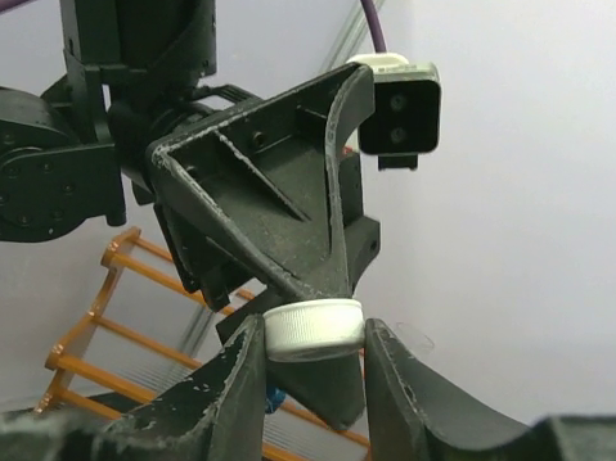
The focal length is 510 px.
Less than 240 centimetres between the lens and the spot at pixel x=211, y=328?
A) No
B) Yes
B
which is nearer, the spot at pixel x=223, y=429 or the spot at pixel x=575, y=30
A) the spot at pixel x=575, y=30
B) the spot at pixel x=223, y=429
B
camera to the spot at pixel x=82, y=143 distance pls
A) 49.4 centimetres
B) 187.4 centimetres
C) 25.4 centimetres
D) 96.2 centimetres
C
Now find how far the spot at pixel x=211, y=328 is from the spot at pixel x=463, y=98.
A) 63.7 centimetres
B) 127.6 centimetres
A
